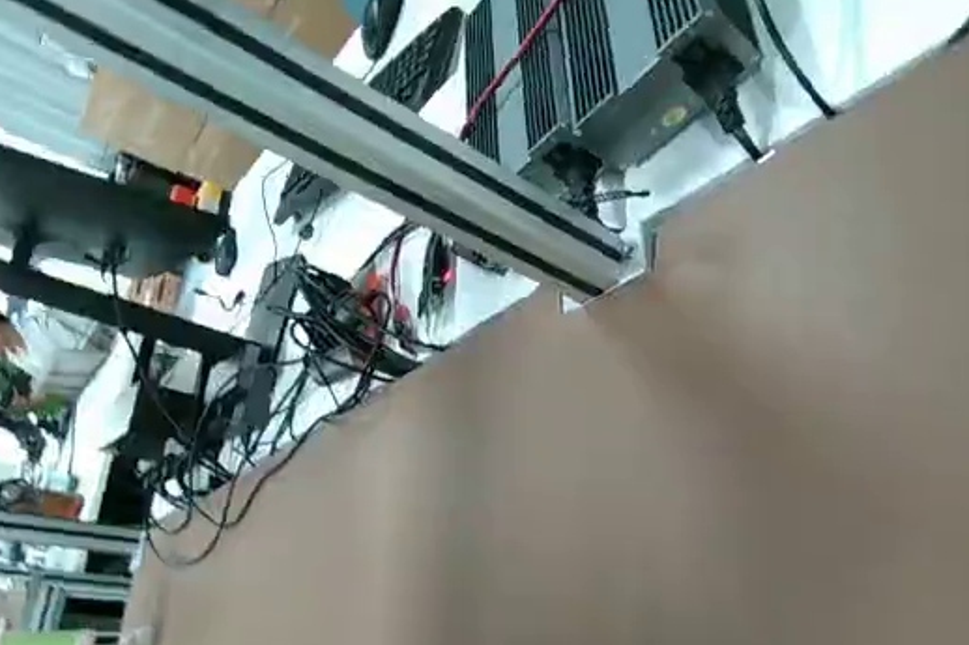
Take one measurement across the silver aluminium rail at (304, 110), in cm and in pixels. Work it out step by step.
Physical size ≈ 4.9 cm
Endpoints: (282, 155), (329, 62)
Size in the image = sqrt((329 - 282)^2 + (155 - 62)^2) = 104 px
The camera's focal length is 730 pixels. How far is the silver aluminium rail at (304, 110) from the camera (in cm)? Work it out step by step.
Depth = focal length * physical size / size in the image = 730 * 4.9 / 104 = 34.4 cm
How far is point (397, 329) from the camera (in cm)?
71.0
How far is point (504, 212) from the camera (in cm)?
42.3
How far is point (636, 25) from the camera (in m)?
0.45
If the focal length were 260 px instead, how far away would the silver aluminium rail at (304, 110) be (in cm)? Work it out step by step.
Depth = focal length * physical size / size in the image = 260 * 4.9 / 104 = 12.2 cm
